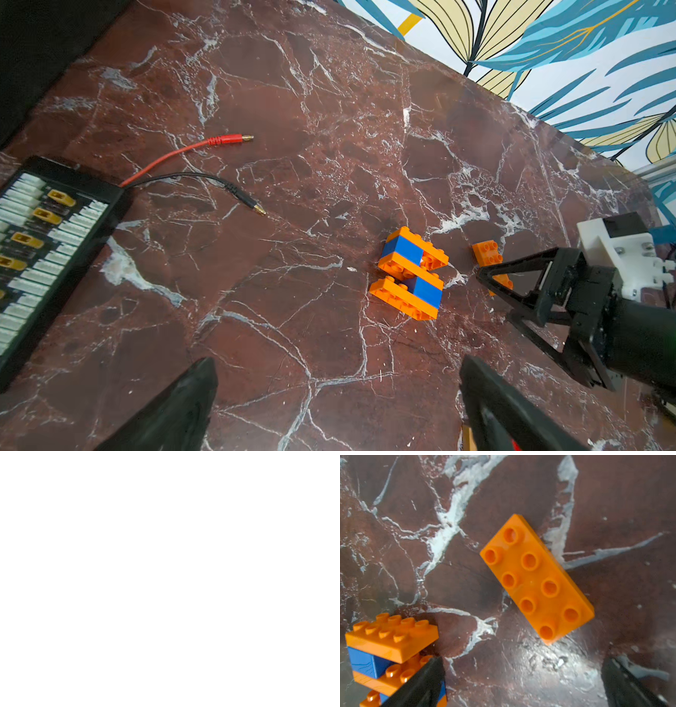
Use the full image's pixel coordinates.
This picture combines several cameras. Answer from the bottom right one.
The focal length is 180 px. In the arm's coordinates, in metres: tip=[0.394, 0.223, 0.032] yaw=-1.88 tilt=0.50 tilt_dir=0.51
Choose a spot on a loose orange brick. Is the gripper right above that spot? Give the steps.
Loose orange brick: at (536, 579)
Going straight down, the gripper lands at: (533, 647)
Gap right in the image ≈ 0.006 m
Gap up in the image ≈ 0.045 m
Image right, in the arm's axes = (cos(yaw), sin(yaw)) = (cos(-1.88), sin(-1.88)) = (-0.304, -0.953)
Image up, in the arm's axes = (-sin(yaw), cos(yaw)) = (0.953, -0.304)
Move = gap right × image right + gap up × image up = 0.006 × (-0.304, -0.953) + 0.045 × (0.953, -0.304) = (0.041, -0.019) m
Goal = tip + move = (0.394, 0.223) + (0.041, -0.019) = (0.435, 0.204) m
Distance to move = √(0.041² + (-0.019)²) = 0.045 m
Lined up (within 0.02 m)? 0.045 ≥ 0.02, so no
